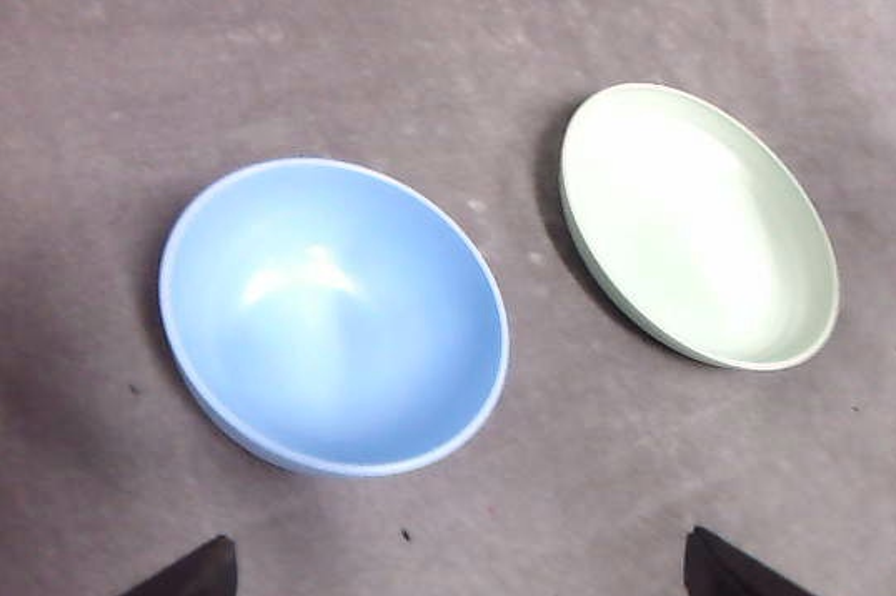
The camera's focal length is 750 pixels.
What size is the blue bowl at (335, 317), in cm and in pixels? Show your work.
True size ≈ 13.7 cm
Edges: (162, 317), (505, 317)
Size in pixels = 505 - 162 = 343 px
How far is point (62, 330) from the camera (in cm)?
29.9
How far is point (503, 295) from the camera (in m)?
0.399
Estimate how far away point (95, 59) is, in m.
0.355
